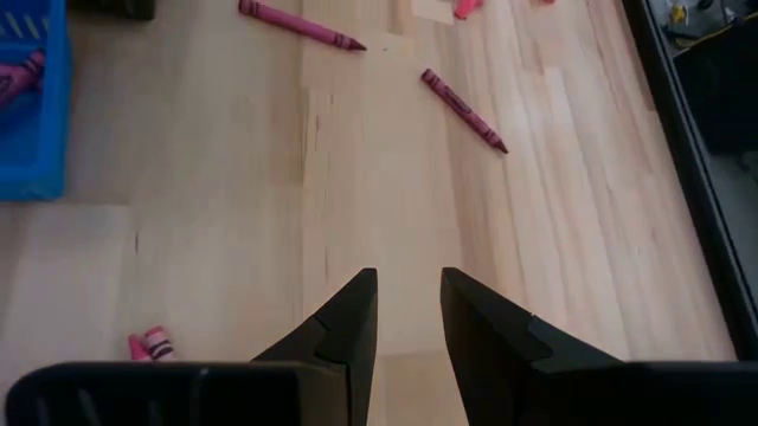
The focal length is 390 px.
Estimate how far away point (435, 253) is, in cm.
26.0
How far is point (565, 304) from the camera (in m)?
0.287
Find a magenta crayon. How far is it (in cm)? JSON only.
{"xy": [430, 77], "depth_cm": 30.4}
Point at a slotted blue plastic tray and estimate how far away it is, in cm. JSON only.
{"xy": [32, 18], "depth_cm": 19.5}
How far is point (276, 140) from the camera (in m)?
0.243
